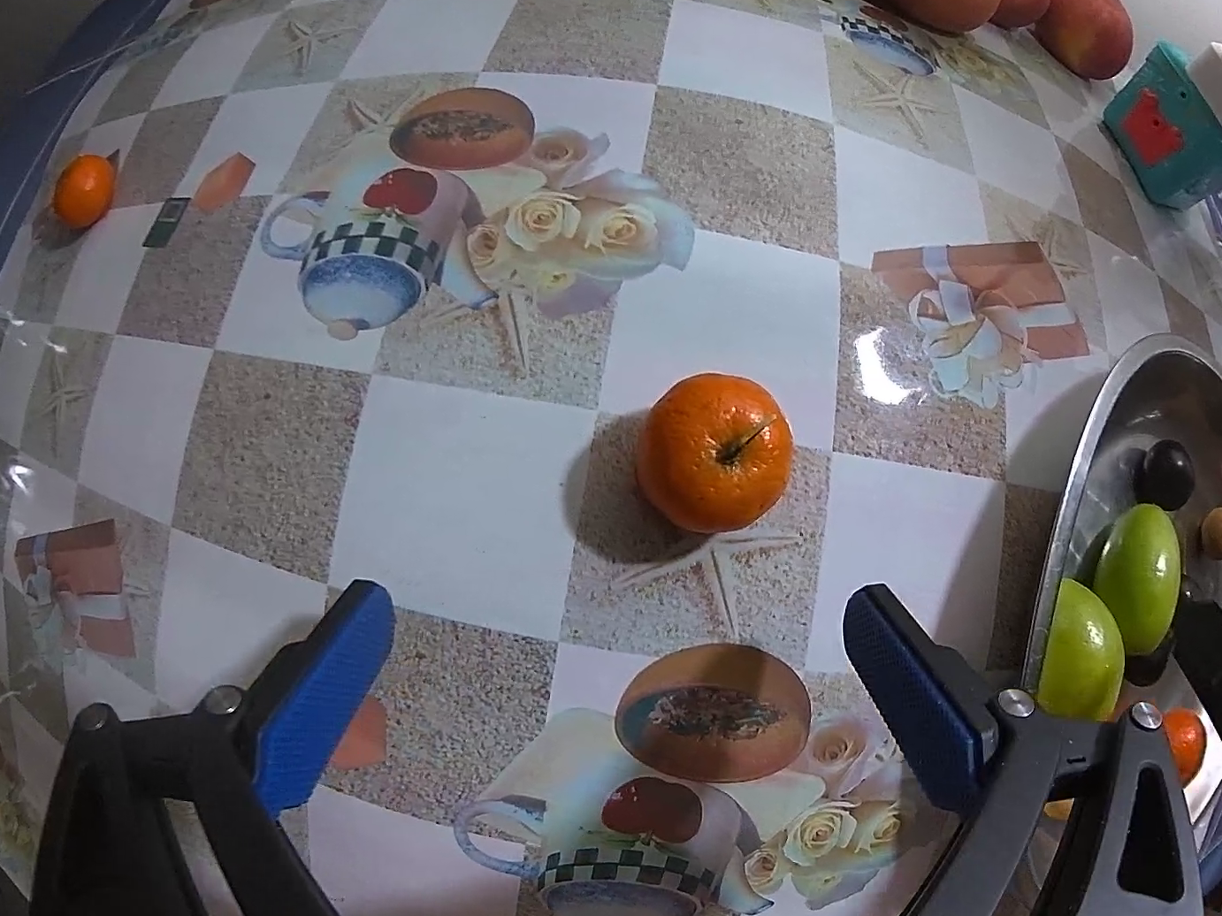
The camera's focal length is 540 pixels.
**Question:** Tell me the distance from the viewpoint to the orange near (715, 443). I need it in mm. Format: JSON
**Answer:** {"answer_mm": 114}

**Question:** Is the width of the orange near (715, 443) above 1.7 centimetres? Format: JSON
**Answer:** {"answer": true}

